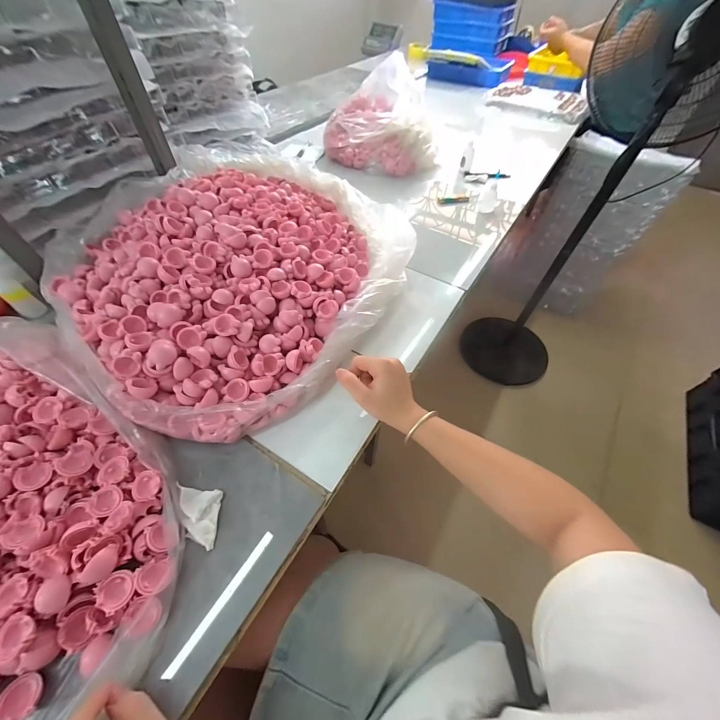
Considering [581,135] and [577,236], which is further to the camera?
[581,135]

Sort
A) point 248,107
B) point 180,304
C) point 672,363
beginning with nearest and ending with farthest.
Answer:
1. point 180,304
2. point 248,107
3. point 672,363

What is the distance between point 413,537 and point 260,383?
0.872 meters

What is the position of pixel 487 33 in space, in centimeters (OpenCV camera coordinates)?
(60.8, -156.2, 148.3)

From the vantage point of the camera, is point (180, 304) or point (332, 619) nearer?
point (332, 619)

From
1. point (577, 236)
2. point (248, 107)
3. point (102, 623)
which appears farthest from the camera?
point (577, 236)

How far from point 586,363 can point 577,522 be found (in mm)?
1283

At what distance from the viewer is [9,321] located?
0.415 meters

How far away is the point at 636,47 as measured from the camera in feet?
2.558

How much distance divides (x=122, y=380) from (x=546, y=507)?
0.494 meters

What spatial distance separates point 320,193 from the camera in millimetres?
701

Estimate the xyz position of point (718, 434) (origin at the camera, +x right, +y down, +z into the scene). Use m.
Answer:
(1.233, 0.257, 1.067)

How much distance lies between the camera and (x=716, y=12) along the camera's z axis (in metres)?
0.628

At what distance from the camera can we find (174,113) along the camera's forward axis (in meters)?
0.695

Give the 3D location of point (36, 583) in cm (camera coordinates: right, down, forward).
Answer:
(-28.5, 19.7, 27.3)

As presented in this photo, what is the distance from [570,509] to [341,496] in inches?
32.58

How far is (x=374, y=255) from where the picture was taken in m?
0.554

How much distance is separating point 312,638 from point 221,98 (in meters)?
1.049

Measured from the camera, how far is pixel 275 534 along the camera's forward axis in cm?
33.4

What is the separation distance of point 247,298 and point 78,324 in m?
0.215

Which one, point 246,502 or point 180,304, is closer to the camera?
point 246,502

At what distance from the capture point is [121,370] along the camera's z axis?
36.7 cm

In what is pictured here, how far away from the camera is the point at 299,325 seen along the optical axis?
43.7 cm
